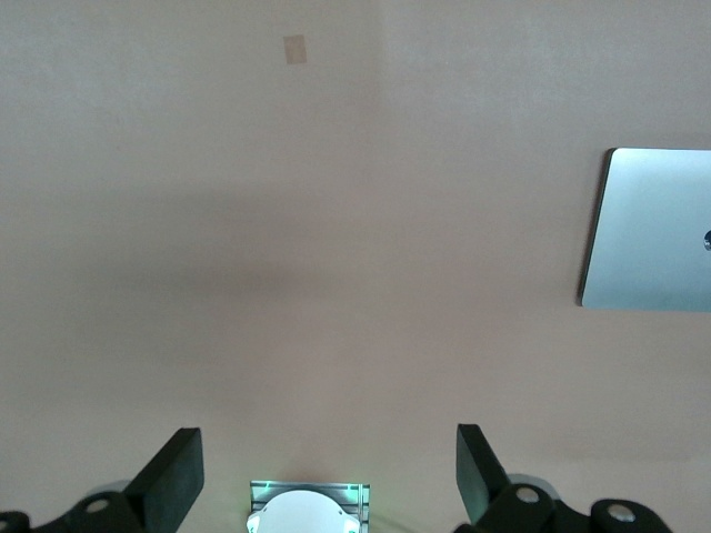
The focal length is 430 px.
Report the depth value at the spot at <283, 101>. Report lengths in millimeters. 511
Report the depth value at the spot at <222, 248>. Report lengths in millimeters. 572
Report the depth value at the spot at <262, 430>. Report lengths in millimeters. 667
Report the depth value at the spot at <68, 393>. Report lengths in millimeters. 654
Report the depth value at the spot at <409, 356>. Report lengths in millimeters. 619
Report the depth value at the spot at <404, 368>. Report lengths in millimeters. 625
